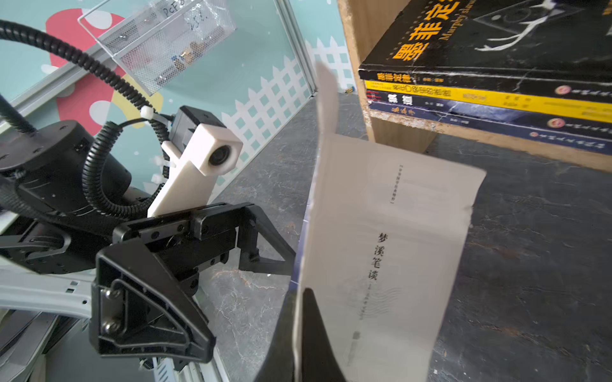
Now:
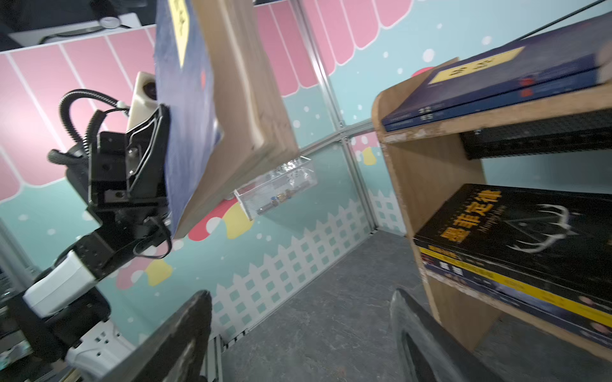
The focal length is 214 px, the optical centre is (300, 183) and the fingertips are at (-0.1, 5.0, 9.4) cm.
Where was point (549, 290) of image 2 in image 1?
[518, 91]
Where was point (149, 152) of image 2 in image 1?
out of view
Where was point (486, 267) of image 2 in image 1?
[446, 82]
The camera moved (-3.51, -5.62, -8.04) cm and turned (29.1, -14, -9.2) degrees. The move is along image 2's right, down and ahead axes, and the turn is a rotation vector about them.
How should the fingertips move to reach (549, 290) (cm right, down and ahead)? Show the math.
In image 1: (518, 91)
Lens distortion: small
Without the rotation = (518, 91) rotated by (-29.1, 14, 9.2) degrees = (651, 244)
Shift in x = 651 − 549 = 102 px
Pixels from centre = 651 − 300 = 351 px
Depth = (focal length × move right − pixels from centre × move ahead) ÷ shift = (214 × (-3.51) − 351 × (-8.04)) ÷ 102 = (-751.14 − (-2822.04)) ÷ 102 = 2070.9 ÷ 102 = 20.3 cm
Right of the camera ≈ 23.7 cm
Down from the camera ≈ 9.6 cm
From the fingertips = (right, down, depth) − fingertips = (23.7, 9.6, 20.3) − (-0.1, 5.0, 9.4) = (23.8, 4.6, 10.9) cm
Would closing now pinch that exact spot? no
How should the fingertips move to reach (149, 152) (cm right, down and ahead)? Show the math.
In image 1: out of view, so can't triangulate
Depth by eye ≈ 18.1 cm
Right of the camera ≈ -12.8 cm
Down from the camera ≈ -2.4 cm
From the fingertips = (right, down, depth) − fingertips = (-12.8, -2.4, 18.1) − (-0.1, 5.0, 9.4) = (-12.7, -7.4, 8.7) cm
Would closing now pinch that exact spot? no
